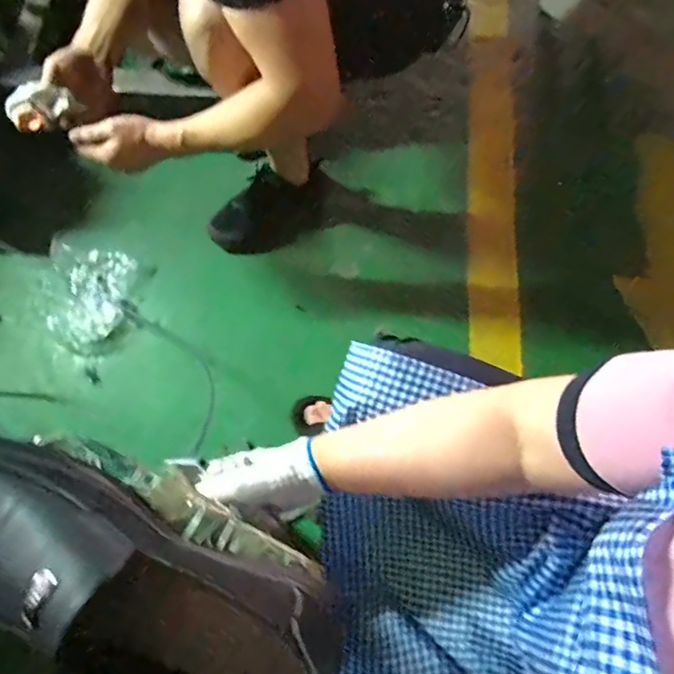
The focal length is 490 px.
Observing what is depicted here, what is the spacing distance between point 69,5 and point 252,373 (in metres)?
0.970

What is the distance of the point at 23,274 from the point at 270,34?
2.733 feet

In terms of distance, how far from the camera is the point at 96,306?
3.487 feet

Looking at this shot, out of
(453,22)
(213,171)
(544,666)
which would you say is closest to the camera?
(544,666)

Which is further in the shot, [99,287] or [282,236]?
[282,236]

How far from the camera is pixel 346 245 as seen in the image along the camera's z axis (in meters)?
1.225

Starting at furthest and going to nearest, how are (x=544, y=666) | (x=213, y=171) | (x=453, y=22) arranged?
(x=213, y=171), (x=453, y=22), (x=544, y=666)

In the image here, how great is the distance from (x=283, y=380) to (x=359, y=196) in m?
0.497

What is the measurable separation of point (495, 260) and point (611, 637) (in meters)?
1.049

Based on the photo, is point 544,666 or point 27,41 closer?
point 544,666

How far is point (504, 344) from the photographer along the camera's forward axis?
1094 millimetres

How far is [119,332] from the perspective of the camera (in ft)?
3.544

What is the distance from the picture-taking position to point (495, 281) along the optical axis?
4.002 ft

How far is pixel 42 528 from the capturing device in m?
0.259

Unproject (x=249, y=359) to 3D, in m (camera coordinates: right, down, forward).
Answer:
(-0.194, 0.051, 1.085)

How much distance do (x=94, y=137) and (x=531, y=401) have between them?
2.367ft

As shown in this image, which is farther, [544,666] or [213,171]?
[213,171]

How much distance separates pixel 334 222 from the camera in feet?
3.957

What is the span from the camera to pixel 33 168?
3.407ft

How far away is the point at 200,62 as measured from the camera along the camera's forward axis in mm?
658

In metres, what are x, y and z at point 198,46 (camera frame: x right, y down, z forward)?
(-0.182, -0.382, 0.641)

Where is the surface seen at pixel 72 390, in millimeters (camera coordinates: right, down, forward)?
(-590, 119, 1086)

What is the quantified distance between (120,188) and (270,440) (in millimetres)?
661
